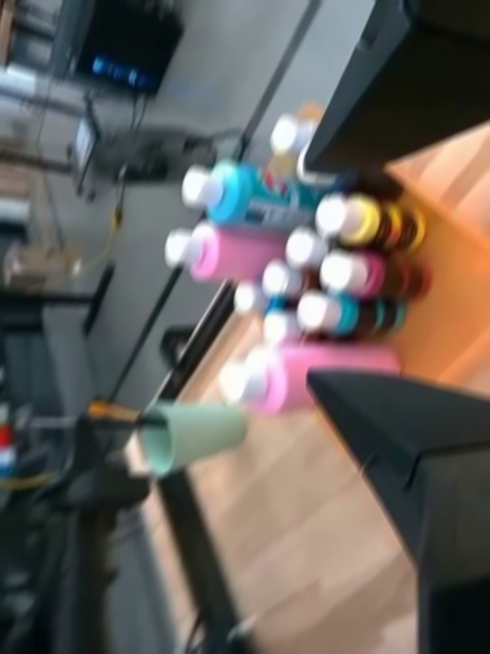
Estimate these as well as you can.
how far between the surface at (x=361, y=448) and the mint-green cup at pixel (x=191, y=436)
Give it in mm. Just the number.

445

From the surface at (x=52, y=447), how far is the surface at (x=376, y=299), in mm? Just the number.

3142

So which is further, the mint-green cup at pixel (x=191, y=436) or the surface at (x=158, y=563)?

surface at (x=158, y=563)

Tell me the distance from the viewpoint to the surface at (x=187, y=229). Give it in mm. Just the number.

2352

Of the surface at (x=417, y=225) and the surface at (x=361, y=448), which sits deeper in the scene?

surface at (x=417, y=225)

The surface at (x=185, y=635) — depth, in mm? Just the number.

652

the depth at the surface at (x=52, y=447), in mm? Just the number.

3027

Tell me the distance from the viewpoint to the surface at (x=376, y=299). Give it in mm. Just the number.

349

